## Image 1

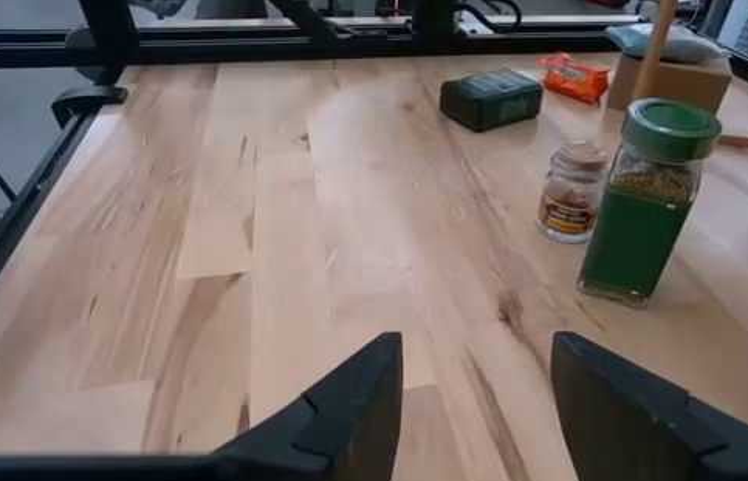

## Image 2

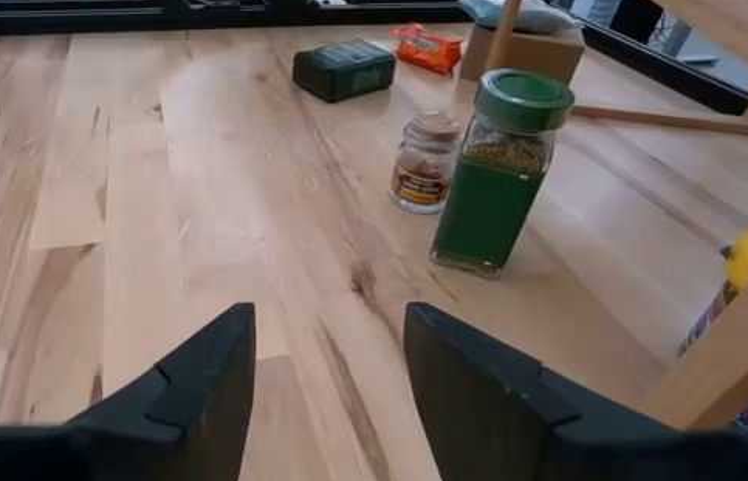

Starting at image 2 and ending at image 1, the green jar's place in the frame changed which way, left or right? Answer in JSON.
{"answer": "right"}
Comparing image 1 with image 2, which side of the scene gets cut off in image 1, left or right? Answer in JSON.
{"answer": "right"}
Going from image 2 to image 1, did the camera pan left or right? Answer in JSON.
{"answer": "left"}
